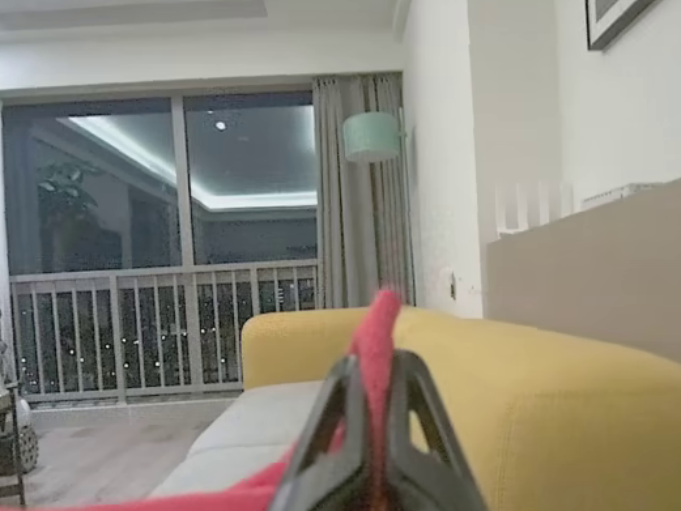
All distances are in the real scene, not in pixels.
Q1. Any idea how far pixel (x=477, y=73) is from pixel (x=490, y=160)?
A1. Approximately 0.27 metres.

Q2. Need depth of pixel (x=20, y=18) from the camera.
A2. It's 3.62 metres away.

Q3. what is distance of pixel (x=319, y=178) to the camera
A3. 3.71 metres or so.

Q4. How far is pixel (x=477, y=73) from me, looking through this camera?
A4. Roughly 1.94 metres.

